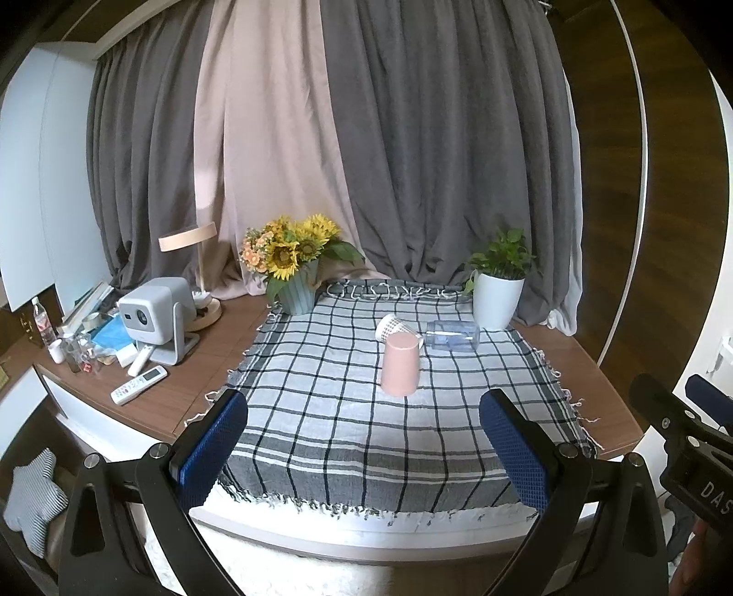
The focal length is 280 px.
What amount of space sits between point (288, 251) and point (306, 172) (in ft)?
0.917

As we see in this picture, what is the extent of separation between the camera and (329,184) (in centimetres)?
75.6

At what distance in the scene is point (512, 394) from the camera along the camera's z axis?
1.609 feet

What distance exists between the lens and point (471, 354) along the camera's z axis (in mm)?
620

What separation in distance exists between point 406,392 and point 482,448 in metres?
0.178

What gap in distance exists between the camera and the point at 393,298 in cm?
88.1

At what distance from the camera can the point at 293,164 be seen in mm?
727

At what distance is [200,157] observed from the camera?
0.689m

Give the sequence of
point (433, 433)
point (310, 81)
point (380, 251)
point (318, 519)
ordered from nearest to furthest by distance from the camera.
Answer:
point (433, 433)
point (318, 519)
point (310, 81)
point (380, 251)

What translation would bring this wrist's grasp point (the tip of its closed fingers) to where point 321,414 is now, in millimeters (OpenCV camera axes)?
(-71, 147, 339)

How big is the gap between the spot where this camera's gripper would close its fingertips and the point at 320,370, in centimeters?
46.7

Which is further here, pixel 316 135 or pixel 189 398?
pixel 316 135

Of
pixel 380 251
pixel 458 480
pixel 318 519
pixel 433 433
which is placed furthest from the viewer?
pixel 380 251

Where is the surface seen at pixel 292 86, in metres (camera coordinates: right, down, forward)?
(-0.201, -0.637, 0.595)

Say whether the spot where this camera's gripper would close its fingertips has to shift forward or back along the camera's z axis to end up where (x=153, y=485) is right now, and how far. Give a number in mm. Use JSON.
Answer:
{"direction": "back", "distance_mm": 82}

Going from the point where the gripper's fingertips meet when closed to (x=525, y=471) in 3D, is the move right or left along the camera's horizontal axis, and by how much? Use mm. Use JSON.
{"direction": "right", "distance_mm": 52}

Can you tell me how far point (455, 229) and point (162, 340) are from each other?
0.809m

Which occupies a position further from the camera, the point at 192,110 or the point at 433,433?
the point at 192,110

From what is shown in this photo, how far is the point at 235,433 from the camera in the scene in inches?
3.67

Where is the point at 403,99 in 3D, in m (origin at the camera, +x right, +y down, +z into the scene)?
(0.110, -0.562, 0.588)

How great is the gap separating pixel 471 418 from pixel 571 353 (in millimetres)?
410

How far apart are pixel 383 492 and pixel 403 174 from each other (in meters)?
0.744

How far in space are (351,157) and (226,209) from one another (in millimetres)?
451

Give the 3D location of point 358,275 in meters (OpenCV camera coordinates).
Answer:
(-0.012, -0.116, 0.919)

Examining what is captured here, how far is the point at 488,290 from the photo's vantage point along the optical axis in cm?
66.6

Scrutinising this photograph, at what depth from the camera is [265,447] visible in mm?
398

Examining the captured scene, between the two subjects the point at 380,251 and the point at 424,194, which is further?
the point at 380,251
